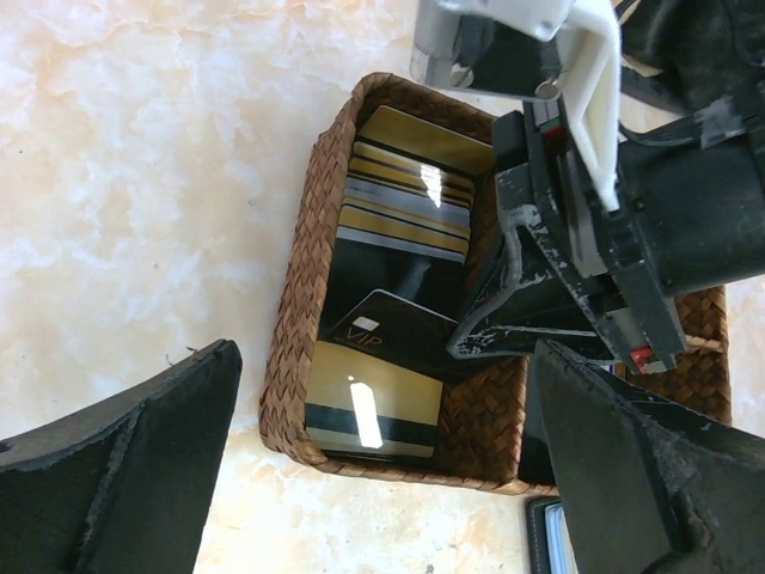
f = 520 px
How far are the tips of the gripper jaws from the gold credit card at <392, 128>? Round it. 0.18 m.
